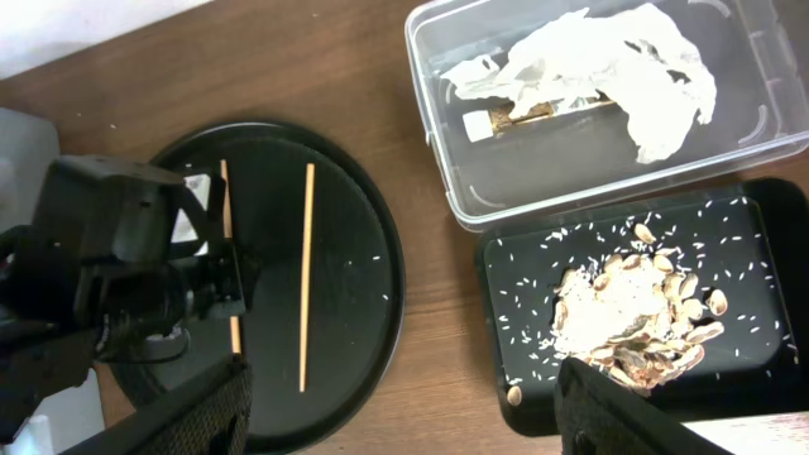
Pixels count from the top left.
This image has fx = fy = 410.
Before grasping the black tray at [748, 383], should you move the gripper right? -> yes
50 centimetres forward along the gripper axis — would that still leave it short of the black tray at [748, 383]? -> no
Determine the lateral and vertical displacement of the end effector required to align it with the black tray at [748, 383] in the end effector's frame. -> 30.4 centimetres to the right; 20.2 centimetres down
